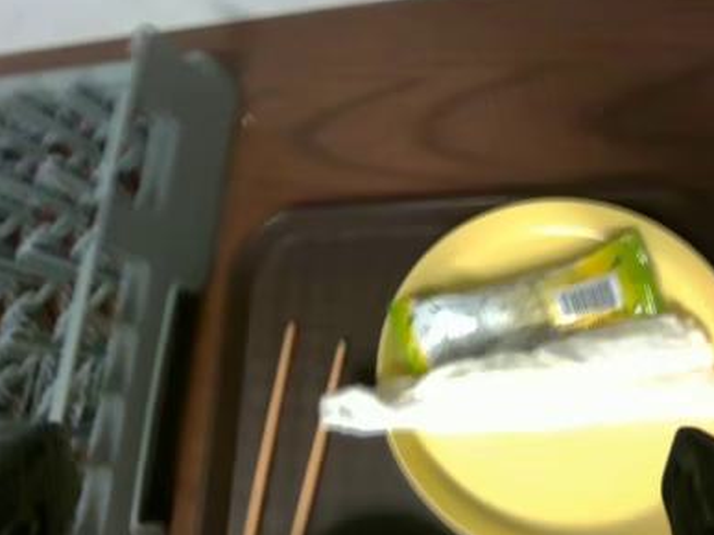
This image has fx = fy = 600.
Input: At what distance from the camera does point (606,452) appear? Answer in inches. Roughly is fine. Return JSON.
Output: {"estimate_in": 12}
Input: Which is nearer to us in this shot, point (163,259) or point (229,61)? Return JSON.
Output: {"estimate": "point (163,259)"}
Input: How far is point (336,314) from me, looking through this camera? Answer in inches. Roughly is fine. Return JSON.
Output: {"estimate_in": 15}
